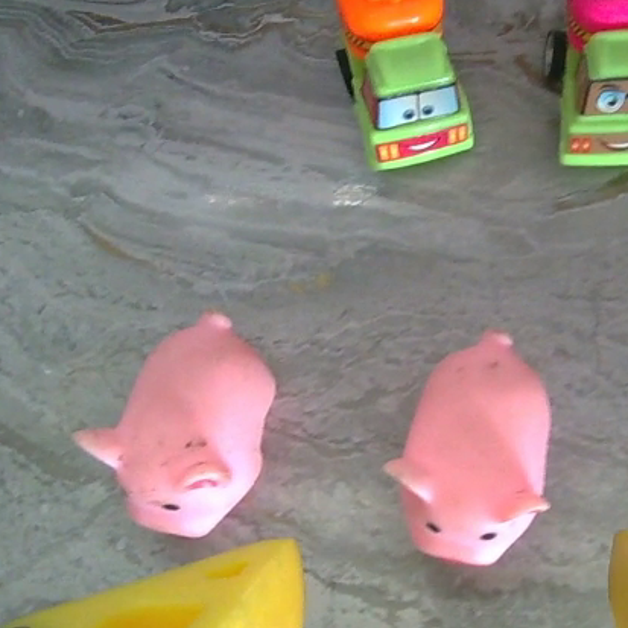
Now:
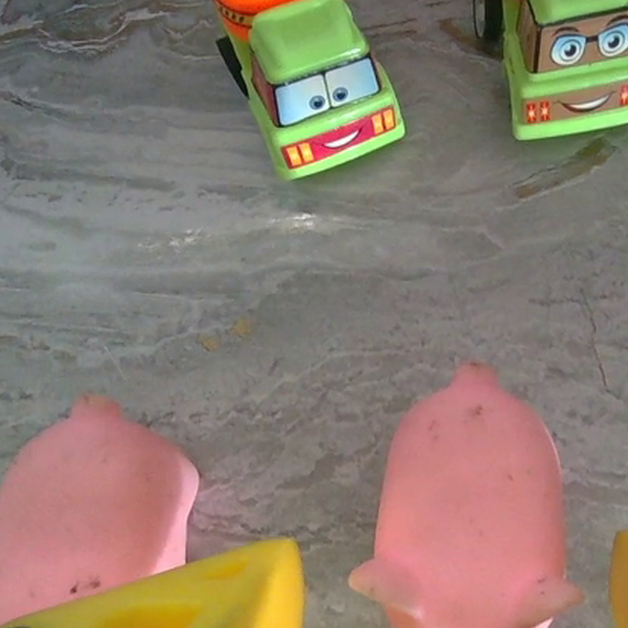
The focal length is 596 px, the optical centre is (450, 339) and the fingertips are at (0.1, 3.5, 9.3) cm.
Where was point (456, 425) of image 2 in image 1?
[477, 372]
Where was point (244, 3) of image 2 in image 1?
[366, 33]
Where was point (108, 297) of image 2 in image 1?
[223, 241]
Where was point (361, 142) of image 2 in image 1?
[437, 148]
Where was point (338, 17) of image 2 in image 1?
[436, 51]
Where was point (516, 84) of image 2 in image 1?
[566, 120]
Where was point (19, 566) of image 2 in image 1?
[152, 423]
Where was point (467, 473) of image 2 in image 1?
[479, 408]
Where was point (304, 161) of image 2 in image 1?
[391, 158]
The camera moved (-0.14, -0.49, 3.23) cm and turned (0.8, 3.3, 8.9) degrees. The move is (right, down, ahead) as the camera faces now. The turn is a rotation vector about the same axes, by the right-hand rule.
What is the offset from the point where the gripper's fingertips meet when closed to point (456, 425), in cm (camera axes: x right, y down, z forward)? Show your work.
In image 1: (477, 372)
Lens distortion: small
Without the rotation = (477, 372) rotated by (-0.8, -3.3, -8.9) degrees = (448, 378)
Disparity in y = 378 − 425 = -47 px
Pixels from centre = 378 − 339 = 39 px
Depth = (focal length × move down − pixels from centre × move ahead) ÷ disparity = (596 × (-0.49) − 39 × 3.23) ÷ (-47) = (-292.04 − 125.97) ÷ (-47) = -418.01 ÷ (-47) = 8.9 cm
Right of the camera = (x − centre x) × depth ÷ focal length = (456 − 450) × 8.9 ÷ 596 = 0.1 cm
Down from the camera = (y − centre y) × depth ÷ focal length = (425 − 339) × 8.9 ÷ 596 = 1.3 cm
Offset = (right, down, depth) − fingertips = (0.1, 1.3, 8.9) − (0.1, 3.5, 9.3) = (0.0, -2.2, -0.4) cm
Between the fingers? no
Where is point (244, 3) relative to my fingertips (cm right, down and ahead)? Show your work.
In image 1: (366, 33)
Lens distortion: small
Without the rotation = (366, 33) rotated by (-0.8, -3.3, -8.9) degrees = (285, 59)
Disparity in y = 59 − 3 = 56 px
Pixels from centre = 59 − 339 = -280 px
Depth = (focal length × move down − pixels from centre × move ahead) ÷ disparity = (596 × (-0.49) − (-280) × 3.23) ÷ 56 = (-292.04 − (-904.4)) ÷ 56 = 612.36 ÷ 56 = 10.9 cm
Right of the camera = (x − centre x) × depth ÷ focal length = (244 − 450) × 10.9 ÷ 596 = -3.8 cm
Down from the camera = (y − centre y) × depth ÷ focal length = (3 − 339) × 10.9 ÷ 596 = -6.1 cm
Offset = (right, down, depth) − fingertips = (-3.8, -6.1, 10.9) − (0.1, 3.5, 9.3) = (-3.9, -9.6, 1.6) cm
Between the fingers? no
